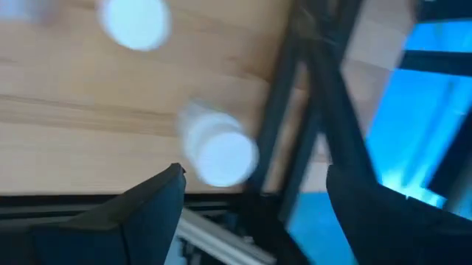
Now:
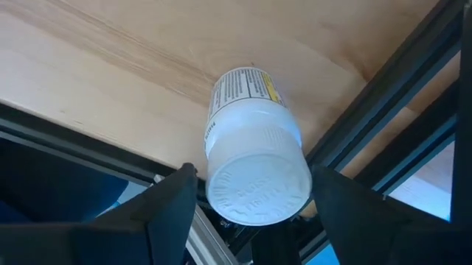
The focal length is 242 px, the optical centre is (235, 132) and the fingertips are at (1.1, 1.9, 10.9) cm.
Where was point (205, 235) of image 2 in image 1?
[215, 232]
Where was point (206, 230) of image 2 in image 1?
[216, 229]
